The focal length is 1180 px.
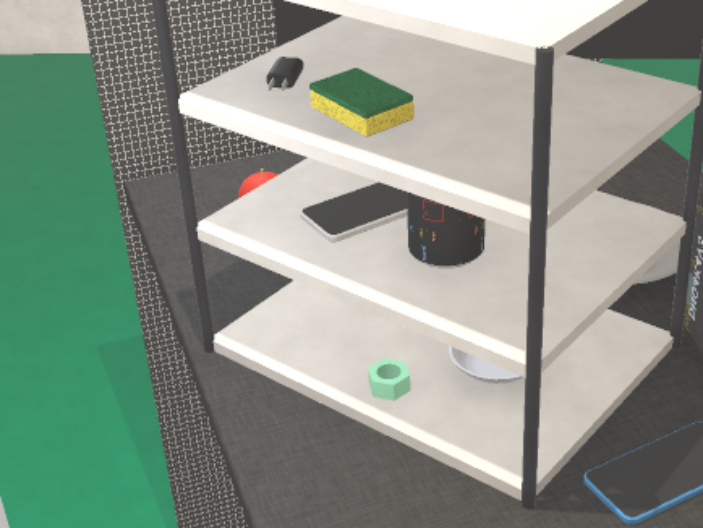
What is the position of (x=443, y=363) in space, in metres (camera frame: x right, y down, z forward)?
(0.095, 0.104, 1.232)

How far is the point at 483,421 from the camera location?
115.1 centimetres

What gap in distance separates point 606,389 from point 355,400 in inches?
9.94

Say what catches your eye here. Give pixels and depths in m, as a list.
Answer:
- phone (357, 211): 1.206 m
- nut (389, 379): 1.182 m

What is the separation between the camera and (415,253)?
1.129 meters

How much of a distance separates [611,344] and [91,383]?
62.61 inches

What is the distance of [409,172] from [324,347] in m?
0.333

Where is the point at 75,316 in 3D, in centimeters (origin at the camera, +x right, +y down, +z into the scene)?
(-64.6, 12.3, 280.1)

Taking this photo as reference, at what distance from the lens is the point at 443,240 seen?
1102mm

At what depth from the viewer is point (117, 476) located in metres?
2.331

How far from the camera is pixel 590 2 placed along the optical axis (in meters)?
0.906

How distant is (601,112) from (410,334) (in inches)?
13.51

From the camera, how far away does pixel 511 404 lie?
1.171 m

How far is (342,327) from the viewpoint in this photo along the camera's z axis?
1295mm

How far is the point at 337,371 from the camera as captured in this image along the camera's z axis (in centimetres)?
123.1
